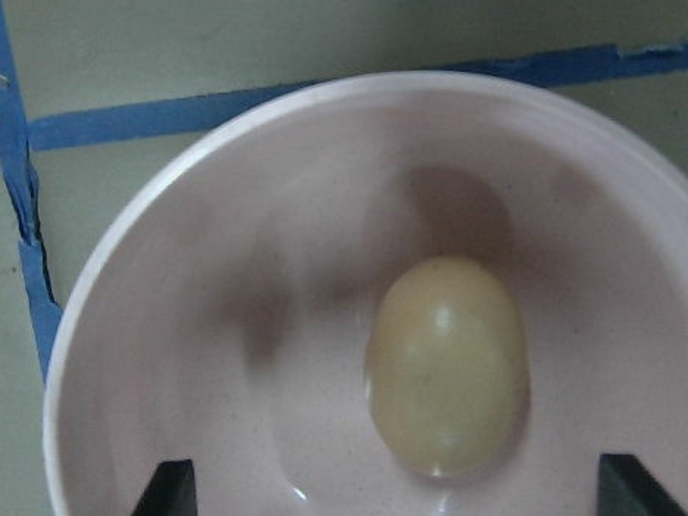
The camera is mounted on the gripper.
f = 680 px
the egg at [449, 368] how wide 41 mm.
